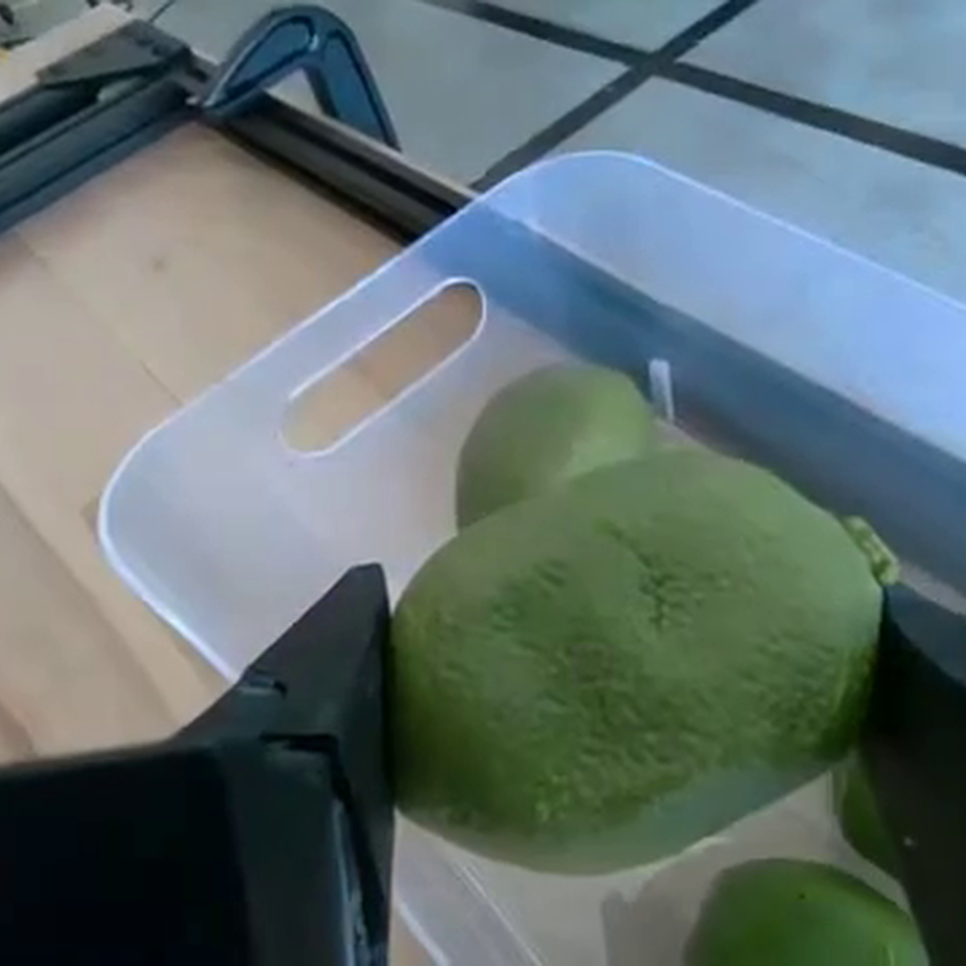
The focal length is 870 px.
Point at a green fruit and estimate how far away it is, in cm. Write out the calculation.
Position in the image: (639, 621)
Edge pixels: (396, 761), (872, 563)
Size in the image = √((872 - 396)² + (761 - 563)²) = 516 px
Actual size ≈ 5.5 cm
Depth = focal length × actual size / size in the image = 870 × 5.5 / 516 = 9.3 cm
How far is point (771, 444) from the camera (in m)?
0.226
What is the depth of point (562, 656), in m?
0.086
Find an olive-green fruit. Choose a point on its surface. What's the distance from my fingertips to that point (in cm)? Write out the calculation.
Where the fingertips would meet: at (657, 633), depth ≈ 10.9 cm
Olive-green fruit: at (567, 419), depth ≈ 19.5 cm
Forward = object depth - fingertip depth = 19.5 - 10.9 = 8.6 cm
Right of the fingertips ≈ -1.2 cm
Down from the fingertips ≈ -3.3 cm
Straight-line distance = √(forward² + right² + down²) = √(8.6² + (-1.2)² + (-3.3)²) = 9.3 cm
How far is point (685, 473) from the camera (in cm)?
9.8
